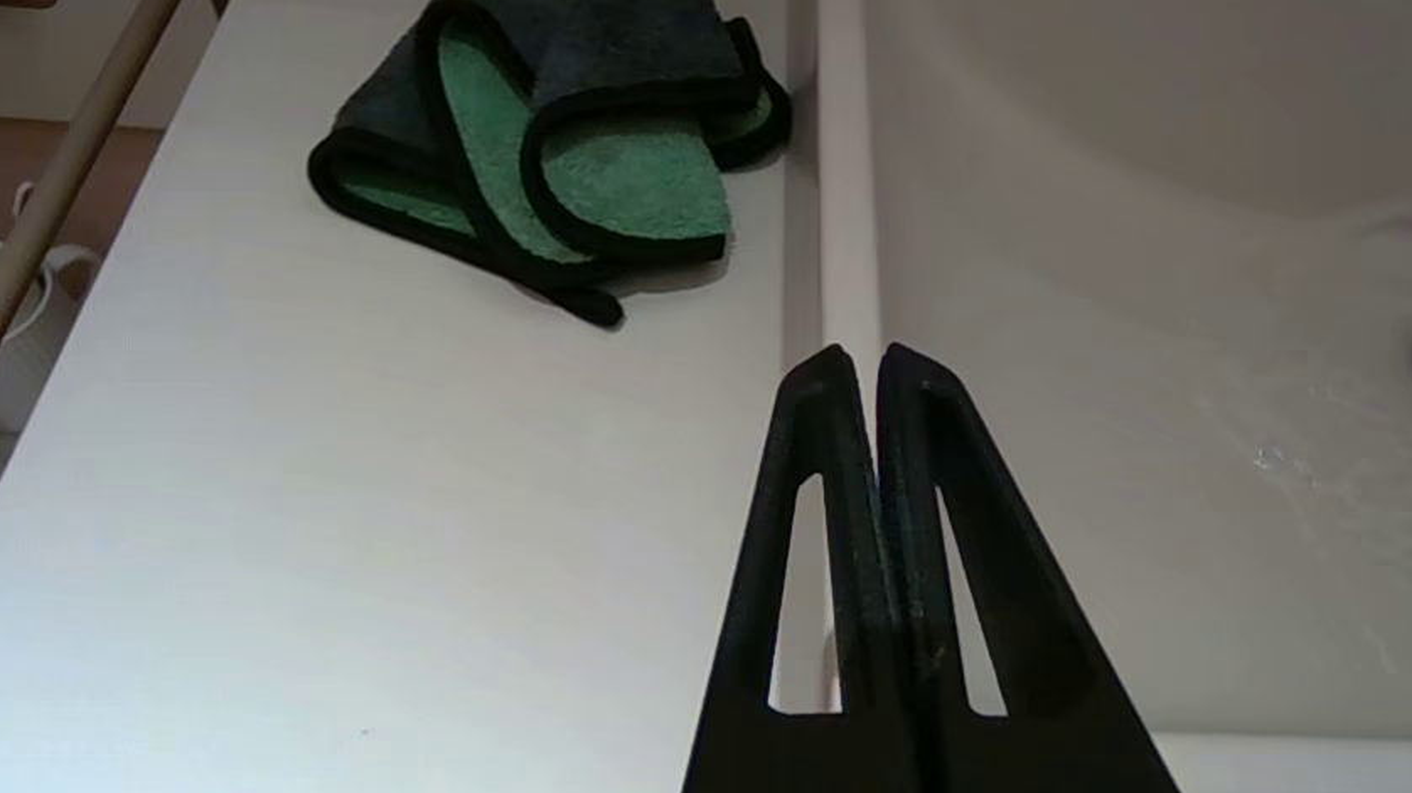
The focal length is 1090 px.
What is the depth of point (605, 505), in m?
0.313
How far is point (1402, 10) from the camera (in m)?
0.438
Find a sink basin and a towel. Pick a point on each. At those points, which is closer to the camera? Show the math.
Sink basin: at (1198, 159), depth ≈ 47.5 cm
Towel: at (555, 111), depth ≈ 33.6 cm
Depths: 33.6 < 47.5
Answer: towel
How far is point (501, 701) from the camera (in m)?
0.278
